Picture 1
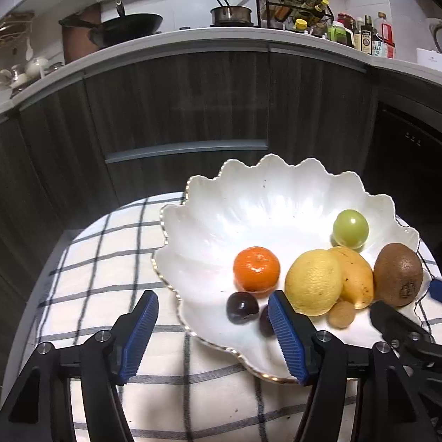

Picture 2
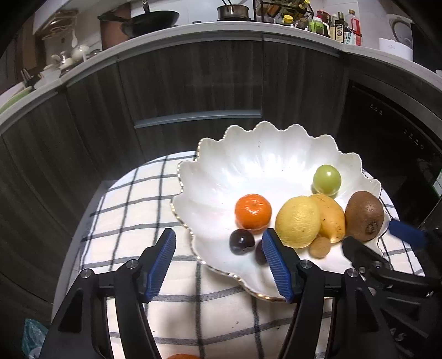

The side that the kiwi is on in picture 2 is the right.
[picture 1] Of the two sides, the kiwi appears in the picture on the right.
